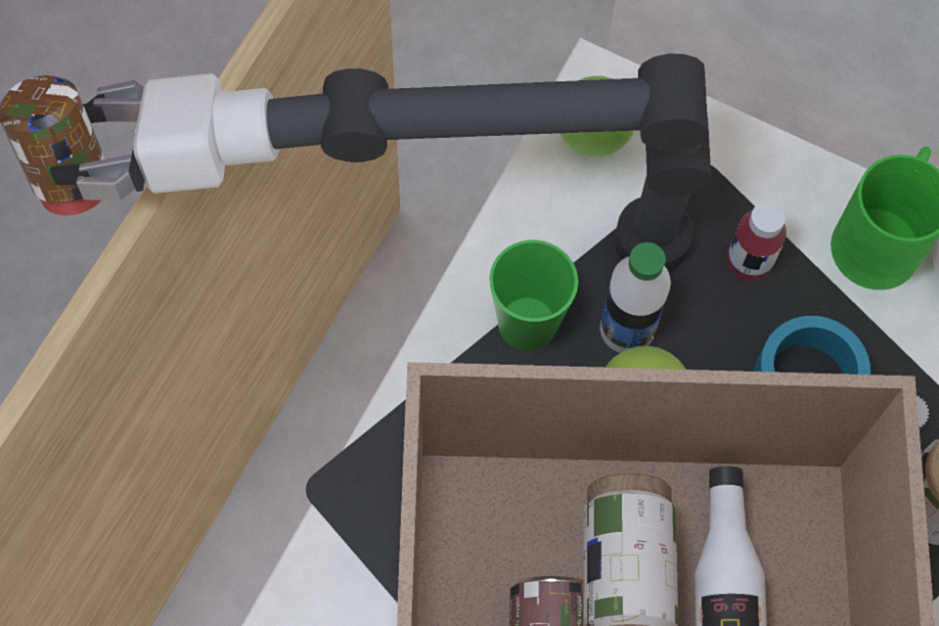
how far is it the cup at (531, 291) to the jar at (50, 138)
(in metres)
Answer: roughly 0.46 m
The cup at (531, 291) — depth in metres?
Answer: roughly 1.56 m
Report the depth value at the mug at (896, 210). (in metres)
Answer: roughly 1.60 m
Camera distance of the jar at (50, 138) in metres?
Answer: roughly 1.36 m
Could you tell me how far apart the mug at (896, 210) and the spot at (888, 287) really are in metres?
Answer: roughly 0.08 m
From the camera's point of view, is the bottle at (757, 242) more than 3 m away? Reply YES or NO.
Answer: NO
